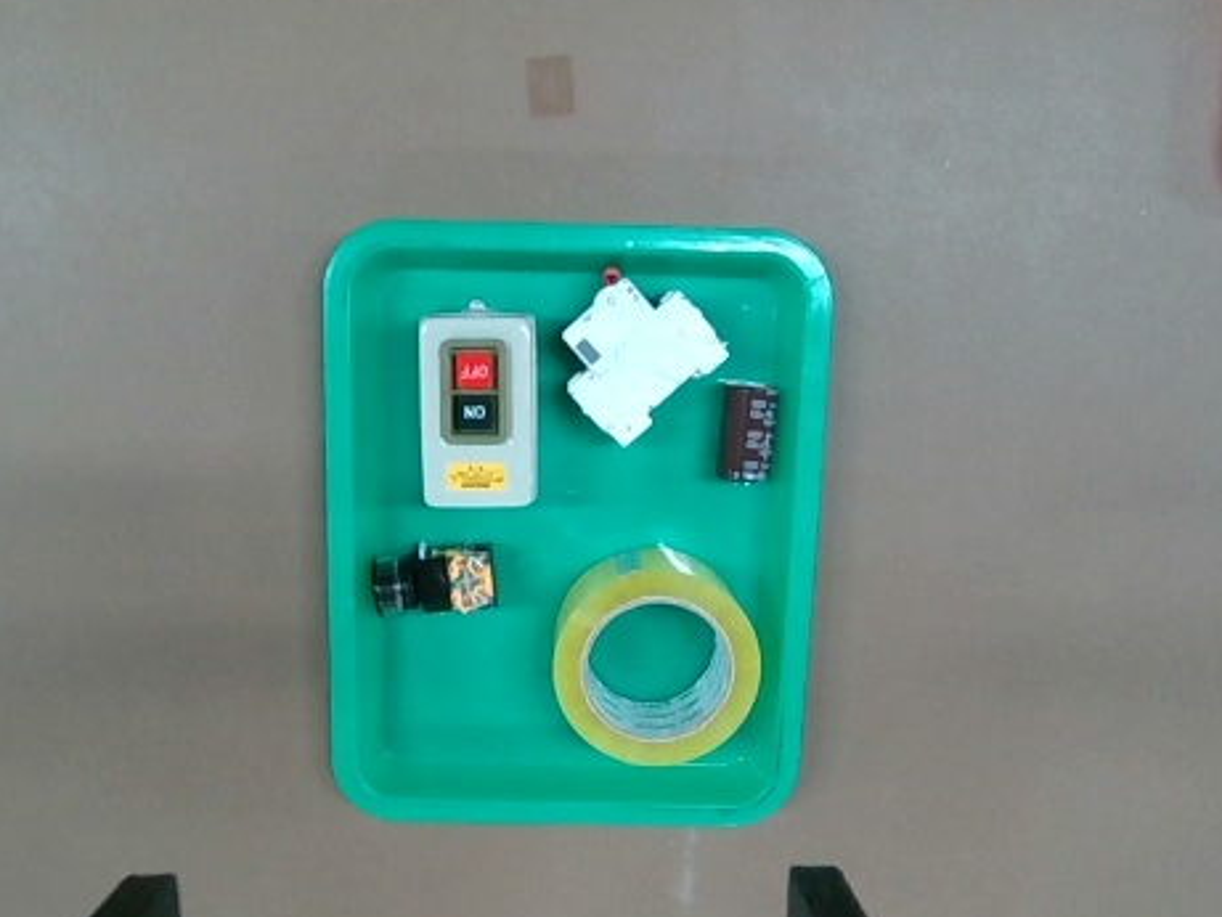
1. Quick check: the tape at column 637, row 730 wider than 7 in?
No.
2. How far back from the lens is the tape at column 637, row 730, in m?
~0.563 m.
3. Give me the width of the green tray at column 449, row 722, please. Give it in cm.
~26.2 cm.
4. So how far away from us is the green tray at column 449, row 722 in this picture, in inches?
~23.8 in.
